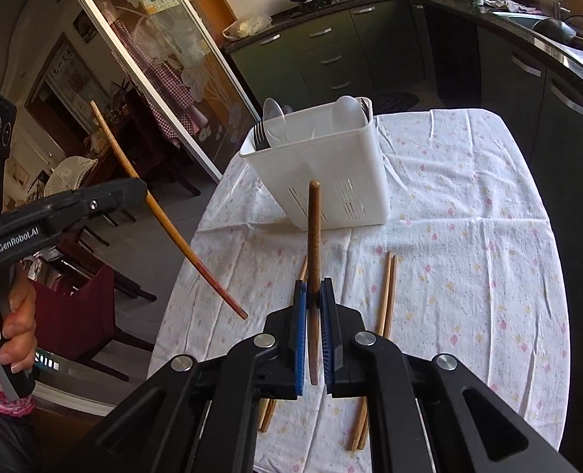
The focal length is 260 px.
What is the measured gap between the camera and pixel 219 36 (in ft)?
4.749

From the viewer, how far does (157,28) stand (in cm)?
91.3

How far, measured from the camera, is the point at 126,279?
4.947 ft

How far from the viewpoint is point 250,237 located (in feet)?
1.408

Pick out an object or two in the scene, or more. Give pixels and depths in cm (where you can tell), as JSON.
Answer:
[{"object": "white flowered cloth", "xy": [461, 243], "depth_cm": 27.3}, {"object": "glass sliding door", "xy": [149, 55]}, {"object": "caddy", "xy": [324, 175], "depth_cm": 27.4}]

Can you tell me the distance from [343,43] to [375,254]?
5.617 feet

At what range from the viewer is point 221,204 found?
1.699 feet

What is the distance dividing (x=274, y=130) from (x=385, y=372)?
291 millimetres

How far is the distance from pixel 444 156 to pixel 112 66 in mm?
3039

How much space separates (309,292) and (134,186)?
0.425 ft

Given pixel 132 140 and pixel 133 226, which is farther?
pixel 133 226

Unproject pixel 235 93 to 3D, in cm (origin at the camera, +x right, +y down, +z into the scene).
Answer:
(-40.8, -99.0, 161.5)

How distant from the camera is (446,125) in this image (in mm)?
382

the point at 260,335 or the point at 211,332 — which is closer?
the point at 260,335

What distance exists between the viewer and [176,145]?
4.905 ft

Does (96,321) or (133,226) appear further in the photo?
(133,226)

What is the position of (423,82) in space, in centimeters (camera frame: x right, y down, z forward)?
(97.7, -115.7, 155.2)

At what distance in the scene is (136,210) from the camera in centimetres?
244.8
